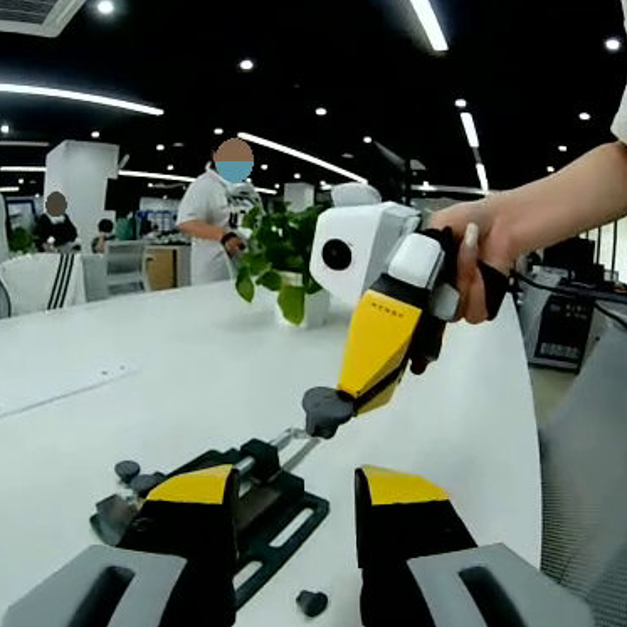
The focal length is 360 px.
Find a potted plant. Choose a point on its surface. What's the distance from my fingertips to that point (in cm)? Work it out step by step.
Where the fingertips would meet: pixel (299, 486), depth ≈ 11.6 cm
Potted plant: pixel (274, 261), depth ≈ 75.7 cm
Forward = object depth − fingertip depth = 75.7 − 11.6 = 64.1 cm
Right of the fingertips ≈ -3.5 cm
Down from the fingertips ≈ -18.1 cm
Straight-line distance = √(forward² + right² + down²) = √(64.1² + (-3.5)² + (-18.1)²) = 66.7 cm
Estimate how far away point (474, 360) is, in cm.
63.7
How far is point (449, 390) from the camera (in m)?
0.50
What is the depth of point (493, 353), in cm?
67.7
